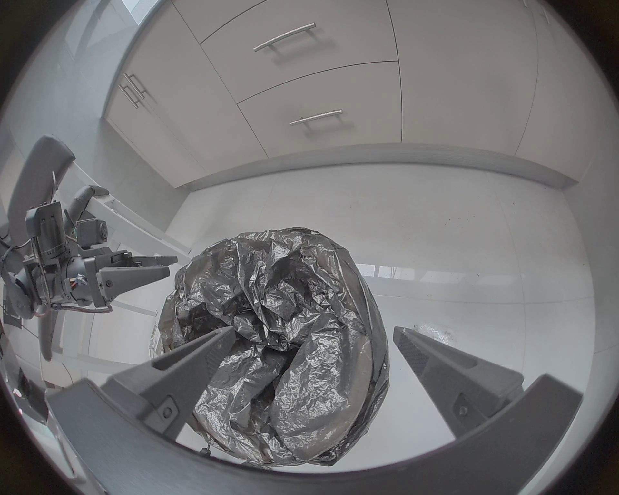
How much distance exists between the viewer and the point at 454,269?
0.307 meters

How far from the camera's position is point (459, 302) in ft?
0.898

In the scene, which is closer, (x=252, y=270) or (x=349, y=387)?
(x=349, y=387)

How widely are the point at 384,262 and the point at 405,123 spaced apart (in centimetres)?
37.3

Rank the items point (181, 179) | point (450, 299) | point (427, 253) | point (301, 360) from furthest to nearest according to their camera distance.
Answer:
1. point (181, 179)
2. point (427, 253)
3. point (450, 299)
4. point (301, 360)

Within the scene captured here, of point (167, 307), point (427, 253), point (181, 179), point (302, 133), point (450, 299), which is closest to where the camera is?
point (167, 307)

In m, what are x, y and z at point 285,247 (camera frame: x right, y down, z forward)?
(-0.021, 0.000, 0.148)

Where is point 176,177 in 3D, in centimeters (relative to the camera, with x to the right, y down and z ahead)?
(-75.9, -40.2, 75.6)

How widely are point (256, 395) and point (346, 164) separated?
2.231ft

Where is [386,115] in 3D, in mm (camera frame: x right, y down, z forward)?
(201, -342, 341)

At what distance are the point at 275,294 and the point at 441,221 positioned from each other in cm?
45.0

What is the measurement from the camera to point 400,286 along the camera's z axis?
33.7 centimetres

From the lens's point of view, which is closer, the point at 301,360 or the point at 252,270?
the point at 301,360

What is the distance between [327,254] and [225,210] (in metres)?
0.714

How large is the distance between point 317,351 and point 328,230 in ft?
1.232

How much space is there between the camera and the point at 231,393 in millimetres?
125

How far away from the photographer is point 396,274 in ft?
1.154

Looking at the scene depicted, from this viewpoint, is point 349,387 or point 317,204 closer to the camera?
point 349,387

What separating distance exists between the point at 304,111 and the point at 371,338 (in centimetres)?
53.1

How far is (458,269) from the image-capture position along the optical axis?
11.95 inches

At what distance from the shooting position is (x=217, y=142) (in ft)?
1.744

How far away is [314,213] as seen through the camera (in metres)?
0.514

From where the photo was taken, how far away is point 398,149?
1.496 feet
